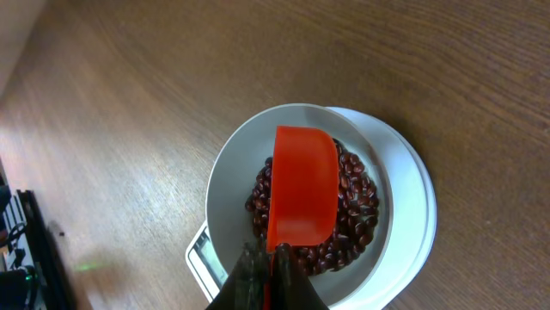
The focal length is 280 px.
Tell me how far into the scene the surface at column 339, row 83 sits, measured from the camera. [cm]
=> 25.3 cm
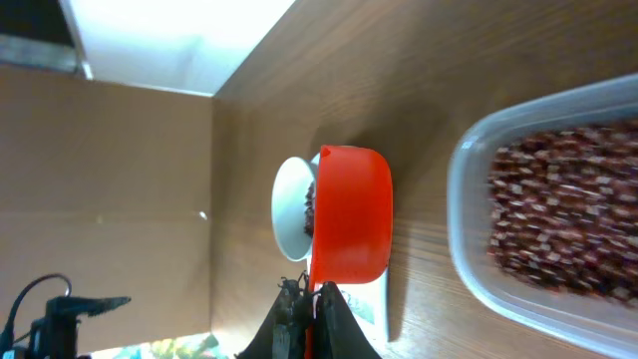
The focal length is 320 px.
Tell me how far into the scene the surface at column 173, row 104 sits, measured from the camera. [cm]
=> 108.1 cm
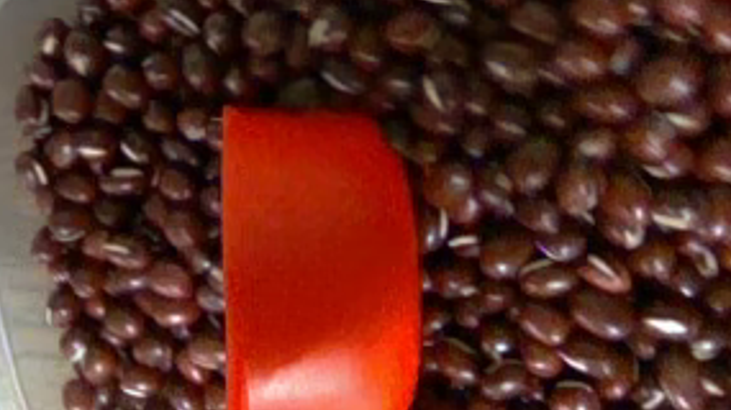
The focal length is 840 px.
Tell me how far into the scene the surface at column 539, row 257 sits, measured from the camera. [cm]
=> 12.2 cm
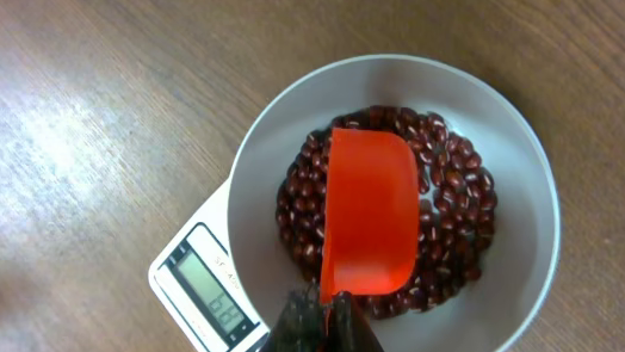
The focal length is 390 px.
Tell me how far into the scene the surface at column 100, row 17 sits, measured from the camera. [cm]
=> 28.4 cm
